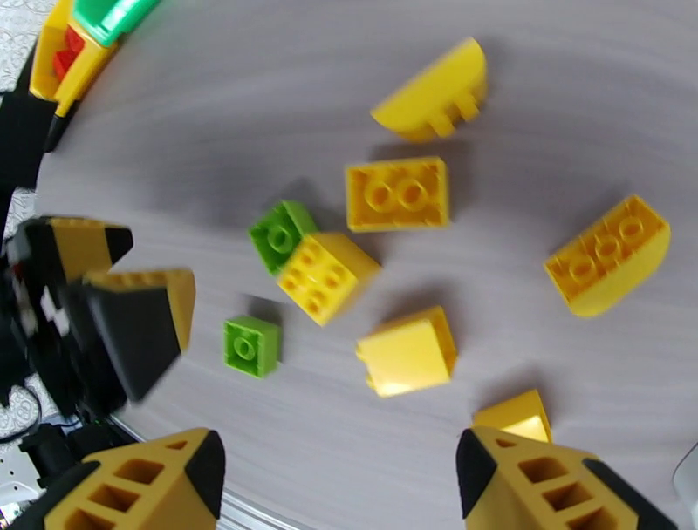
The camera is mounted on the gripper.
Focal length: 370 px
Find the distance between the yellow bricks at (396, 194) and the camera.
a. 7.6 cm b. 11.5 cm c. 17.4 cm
c.
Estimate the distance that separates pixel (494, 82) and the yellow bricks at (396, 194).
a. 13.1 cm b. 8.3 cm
b.
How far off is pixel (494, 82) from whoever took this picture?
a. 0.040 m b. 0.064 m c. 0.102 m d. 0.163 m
d.
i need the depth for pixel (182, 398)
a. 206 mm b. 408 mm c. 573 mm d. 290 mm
d.
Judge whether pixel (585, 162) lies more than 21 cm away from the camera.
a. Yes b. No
b.
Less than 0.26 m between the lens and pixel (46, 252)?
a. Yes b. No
a.
